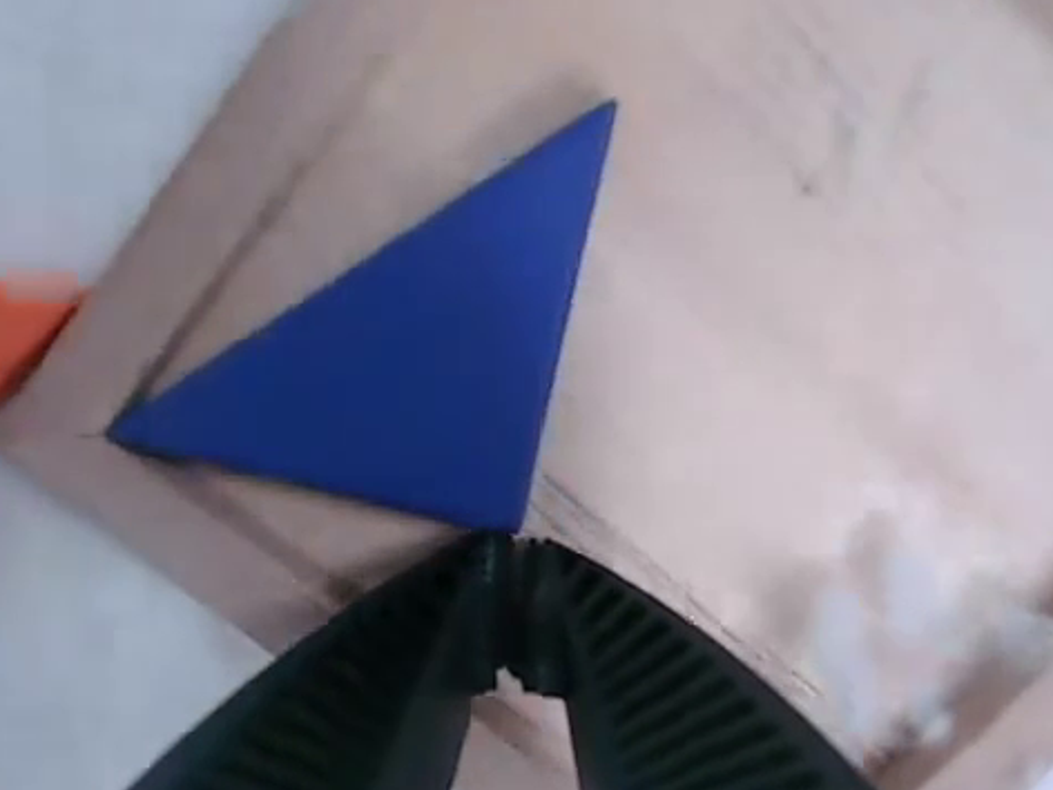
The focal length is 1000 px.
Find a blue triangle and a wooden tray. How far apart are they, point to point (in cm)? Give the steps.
Blue triangle: pixel (395, 389), depth ≈ 11.7 cm
Wooden tray: pixel (902, 405), depth ≈ 12.1 cm
Offset across the image ≈ 6.0 cm
Depth offset = 12.1 - 11.7 = 0.4 cm
Distance = sqrt(offset across the image^2 + depth offset^2) = sqrt(6.0^2 + 0.4^2) = 6.0 cm
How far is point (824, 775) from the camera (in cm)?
8.7
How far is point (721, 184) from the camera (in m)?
0.114
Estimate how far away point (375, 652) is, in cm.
10.4
